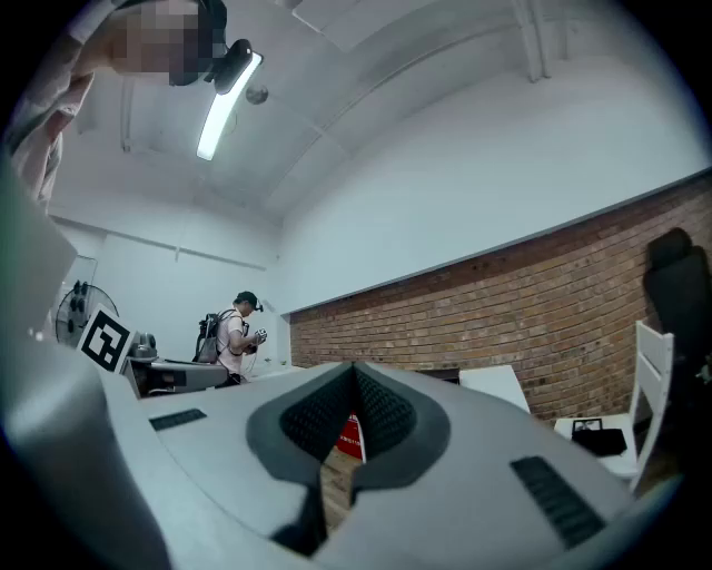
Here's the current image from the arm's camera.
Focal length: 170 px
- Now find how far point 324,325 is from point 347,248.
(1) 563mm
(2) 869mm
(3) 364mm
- 2
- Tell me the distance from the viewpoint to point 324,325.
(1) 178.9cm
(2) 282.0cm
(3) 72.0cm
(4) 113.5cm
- 1
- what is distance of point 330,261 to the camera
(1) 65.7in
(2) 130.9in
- 1
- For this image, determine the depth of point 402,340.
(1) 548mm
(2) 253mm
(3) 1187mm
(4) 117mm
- 3
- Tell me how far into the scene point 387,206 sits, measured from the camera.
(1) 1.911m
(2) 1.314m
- 2
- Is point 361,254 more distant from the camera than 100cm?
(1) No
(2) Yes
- 2
